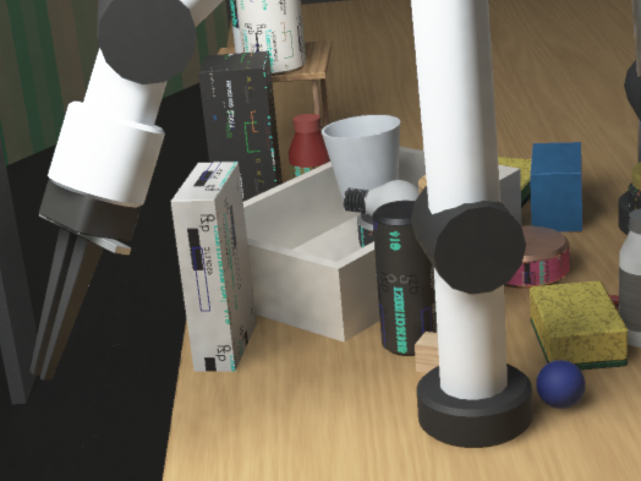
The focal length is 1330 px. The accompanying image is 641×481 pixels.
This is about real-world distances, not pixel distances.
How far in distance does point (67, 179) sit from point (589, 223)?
2.245 ft

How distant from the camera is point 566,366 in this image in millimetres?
1082

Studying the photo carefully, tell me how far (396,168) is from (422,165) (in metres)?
0.081

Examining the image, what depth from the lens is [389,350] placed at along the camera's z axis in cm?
120.7

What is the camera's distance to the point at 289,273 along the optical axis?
49.55 inches

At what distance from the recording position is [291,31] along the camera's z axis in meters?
1.521

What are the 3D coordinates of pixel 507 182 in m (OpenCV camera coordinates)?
(0.196, -0.060, 1.400)

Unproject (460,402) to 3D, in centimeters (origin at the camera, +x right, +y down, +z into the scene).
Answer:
(11.1, 12.8, 105.1)

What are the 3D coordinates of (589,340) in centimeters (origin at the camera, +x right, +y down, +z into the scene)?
(23.0, 8.6, 114.2)

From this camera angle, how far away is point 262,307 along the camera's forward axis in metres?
1.303

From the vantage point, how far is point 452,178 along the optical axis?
0.983 m

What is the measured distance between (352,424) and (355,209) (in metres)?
0.344

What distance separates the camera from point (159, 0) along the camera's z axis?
0.942 m

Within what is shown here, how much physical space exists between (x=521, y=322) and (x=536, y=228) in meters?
0.150

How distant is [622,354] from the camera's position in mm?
1148

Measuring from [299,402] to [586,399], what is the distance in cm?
24.3

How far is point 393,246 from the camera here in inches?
45.68
